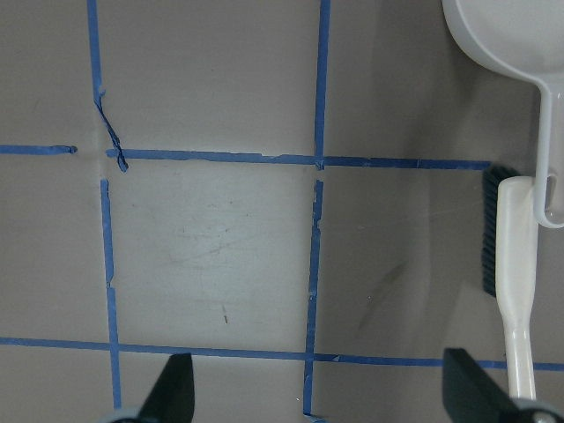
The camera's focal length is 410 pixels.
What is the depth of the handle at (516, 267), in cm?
41.6
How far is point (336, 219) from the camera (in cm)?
46.0
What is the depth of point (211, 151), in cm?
44.7
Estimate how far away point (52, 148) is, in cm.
45.1
